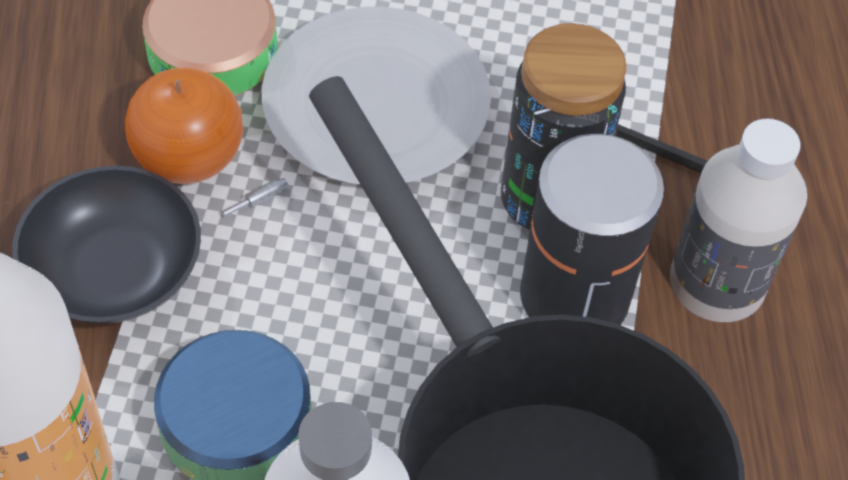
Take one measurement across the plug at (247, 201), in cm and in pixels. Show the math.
Real span ≈ 4.3 cm
Edges: (223, 213), (286, 182)
Apparent span = √((286 − 223)² + (213 − 182)²) = 70 px
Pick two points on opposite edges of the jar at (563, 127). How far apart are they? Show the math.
Real span ≈ 6.0 cm
Edges: (510, 120), (615, 135)
Apparent span = √((615 − 510)² + (135 − 120)²) = 106 px
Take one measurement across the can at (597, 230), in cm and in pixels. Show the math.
Real span ≈ 6.3 cm
Edges: (532, 219), (649, 239)
Apparent span = √((649 − 532)² + (239 − 219)²) = 119 px
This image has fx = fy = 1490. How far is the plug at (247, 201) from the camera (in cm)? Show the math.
Distance from the camera = focal length × real span ÷ apparent span = 1490 × 4.3 ÷ 70 = 91.5 cm
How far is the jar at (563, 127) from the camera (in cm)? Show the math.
Distance from the camera = focal length × real span ÷ apparent span = 1490 × 6.0 ÷ 106 = 84.3 cm
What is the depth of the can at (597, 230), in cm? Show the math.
Distance from the camera = focal length × real span ÷ apparent span = 1490 × 6.3 ÷ 119 = 78.9 cm
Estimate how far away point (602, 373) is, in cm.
80.7
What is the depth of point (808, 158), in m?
0.954
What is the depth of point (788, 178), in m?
0.796
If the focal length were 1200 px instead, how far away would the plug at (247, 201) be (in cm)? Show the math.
Distance from the camera = focal length × real span ÷ apparent span = 1200 × 4.3 ÷ 70 = 73.7 cm
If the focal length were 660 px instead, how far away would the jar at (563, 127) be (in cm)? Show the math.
Distance from the camera = focal length × real span ÷ apparent span = 660 × 6.0 ÷ 106 = 37.4 cm
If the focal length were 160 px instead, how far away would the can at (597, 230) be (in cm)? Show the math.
Distance from the camera = focal length × real span ÷ apparent span = 160 × 6.3 ÷ 119 = 8.5 cm
